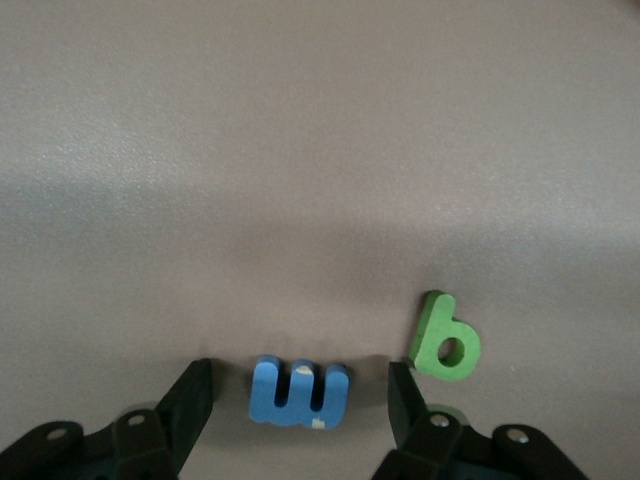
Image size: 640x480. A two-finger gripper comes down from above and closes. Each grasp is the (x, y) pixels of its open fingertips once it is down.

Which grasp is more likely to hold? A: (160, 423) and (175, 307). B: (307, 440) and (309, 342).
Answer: B

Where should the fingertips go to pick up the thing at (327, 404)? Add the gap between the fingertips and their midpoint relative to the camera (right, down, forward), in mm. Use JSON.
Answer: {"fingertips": [[290, 446], [307, 333]], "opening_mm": 46, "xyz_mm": [-9, 57, 151]}

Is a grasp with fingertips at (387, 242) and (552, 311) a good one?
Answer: No

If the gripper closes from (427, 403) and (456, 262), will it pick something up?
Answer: Yes

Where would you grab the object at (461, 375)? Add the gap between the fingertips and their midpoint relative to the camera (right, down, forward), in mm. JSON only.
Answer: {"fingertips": [[392, 319], [501, 351]], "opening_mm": 47, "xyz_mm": [49, 36, 152]}

